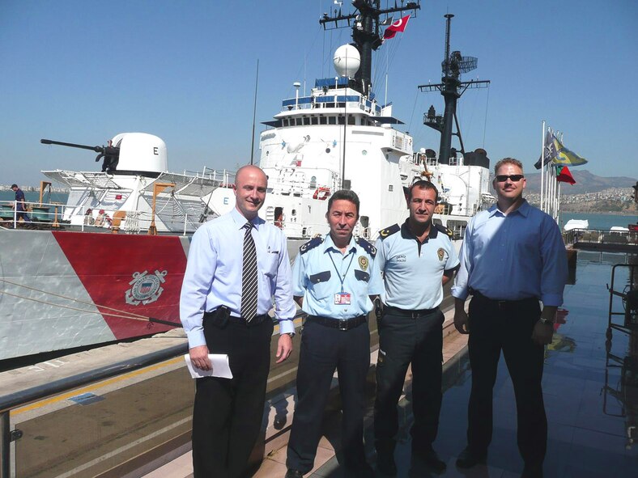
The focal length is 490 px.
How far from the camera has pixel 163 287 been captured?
392 inches

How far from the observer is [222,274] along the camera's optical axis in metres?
2.38

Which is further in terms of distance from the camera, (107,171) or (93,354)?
(107,171)

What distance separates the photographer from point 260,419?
2561 mm

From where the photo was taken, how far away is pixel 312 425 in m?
2.75

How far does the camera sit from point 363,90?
20.9m

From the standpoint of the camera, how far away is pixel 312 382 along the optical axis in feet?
9.04

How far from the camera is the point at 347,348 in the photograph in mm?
2758

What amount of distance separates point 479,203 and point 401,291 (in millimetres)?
24252

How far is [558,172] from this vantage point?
21.7m

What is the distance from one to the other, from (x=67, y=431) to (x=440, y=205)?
758 inches

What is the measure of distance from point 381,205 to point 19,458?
1509cm

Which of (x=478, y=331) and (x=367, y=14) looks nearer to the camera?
(x=478, y=331)

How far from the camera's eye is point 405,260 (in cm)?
305

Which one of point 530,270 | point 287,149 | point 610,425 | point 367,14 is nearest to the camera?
point 530,270

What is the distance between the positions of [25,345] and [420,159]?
17044 mm

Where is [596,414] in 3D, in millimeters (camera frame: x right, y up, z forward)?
(2017, -1278, 3533)

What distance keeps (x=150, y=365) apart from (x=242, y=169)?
1052 mm

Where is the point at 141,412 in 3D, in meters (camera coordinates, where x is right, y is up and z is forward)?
(-0.93, -0.91, 2.53)

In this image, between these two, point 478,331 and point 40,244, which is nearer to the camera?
point 478,331

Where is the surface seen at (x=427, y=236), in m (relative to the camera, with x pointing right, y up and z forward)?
(0.69, 0.02, 3.09)

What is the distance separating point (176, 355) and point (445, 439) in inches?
73.8

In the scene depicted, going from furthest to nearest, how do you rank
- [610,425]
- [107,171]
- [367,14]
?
[367,14] → [107,171] → [610,425]
